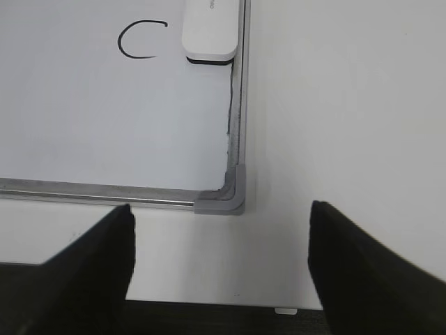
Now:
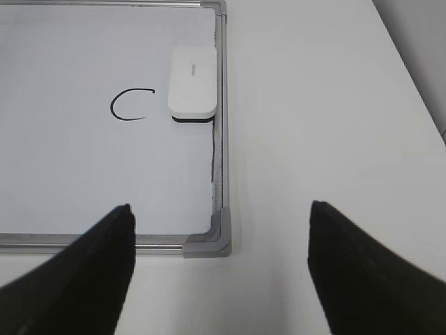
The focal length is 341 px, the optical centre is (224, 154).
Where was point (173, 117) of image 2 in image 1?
[187, 58]
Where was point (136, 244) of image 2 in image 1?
[146, 198]
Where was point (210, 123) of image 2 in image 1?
[229, 66]
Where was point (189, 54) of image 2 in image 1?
out of view
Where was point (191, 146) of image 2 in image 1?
[206, 92]
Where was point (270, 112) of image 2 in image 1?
[297, 55]
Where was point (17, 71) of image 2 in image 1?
out of view
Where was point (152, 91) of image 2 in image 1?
[165, 24]
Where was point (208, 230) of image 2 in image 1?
[221, 187]
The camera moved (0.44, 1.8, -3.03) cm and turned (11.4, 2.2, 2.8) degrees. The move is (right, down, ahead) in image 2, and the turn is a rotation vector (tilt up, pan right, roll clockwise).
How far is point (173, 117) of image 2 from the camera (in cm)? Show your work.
Same point in image 1: (187, 58)
Lens distortion: small
Without the rotation = (187, 58) rotated by (-11.4, -2.2, -2.8) degrees = (172, 130)
Parallax in y = 130 - 117 = 13 px
Pixels from centre = 130 - 154 = -24 px
Depth = (focal length · move down - pixels from centre · move ahead) / parallax = (341 · 1.8 - (-24) · (-3.03)) / 13 = (613.8 - 72.72) / 13 = 541.08 / 13 = 41.6 cm
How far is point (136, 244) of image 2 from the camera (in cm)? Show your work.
Same point in image 1: (146, 198)
Lens distortion: small
Without the rotation = (146, 198) rotated by (-11.4, -2.2, -2.8) degrees = (132, 275)
Parallax in y = 275 - 244 = 31 px
Pixels from centre = 275 - 154 = 121 px
Depth = (focal length · move down - pixels from centre · move ahead) / parallax = (341 · 1.8 - 121 · (-3.03)) / 31 = (613.8 - (-366.63)) / 31 = 980.43 / 31 = 31.6 cm
